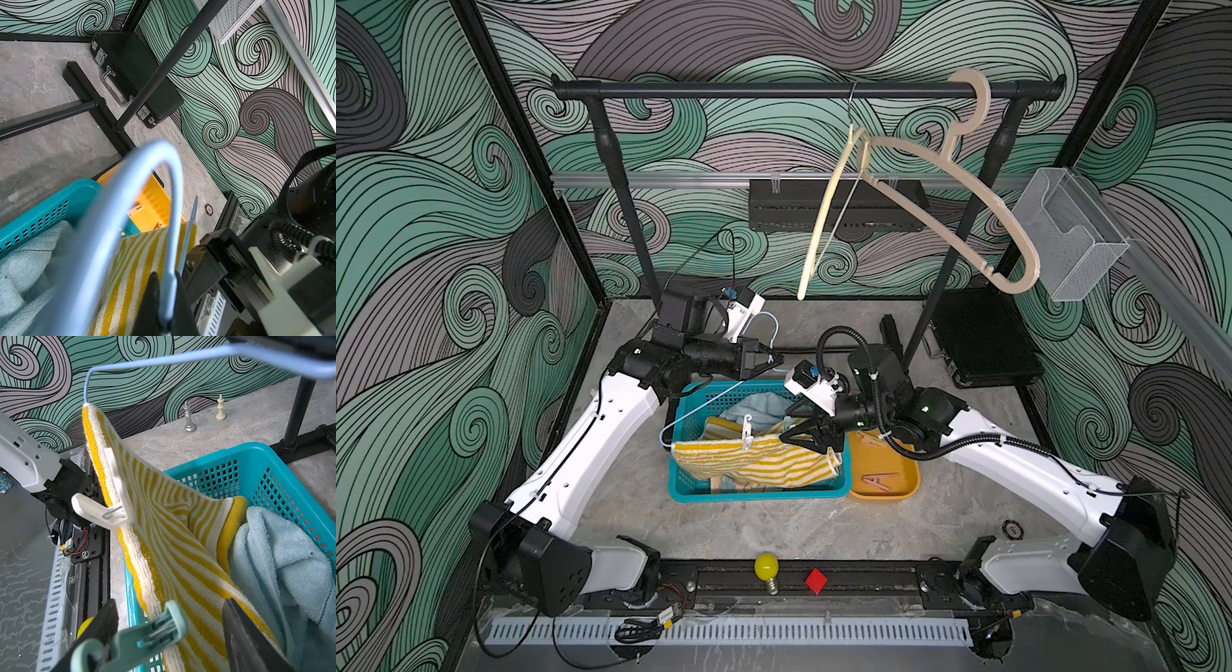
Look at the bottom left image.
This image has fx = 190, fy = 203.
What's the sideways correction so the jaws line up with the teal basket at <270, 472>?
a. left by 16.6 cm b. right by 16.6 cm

b

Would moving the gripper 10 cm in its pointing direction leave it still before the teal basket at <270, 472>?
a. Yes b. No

a

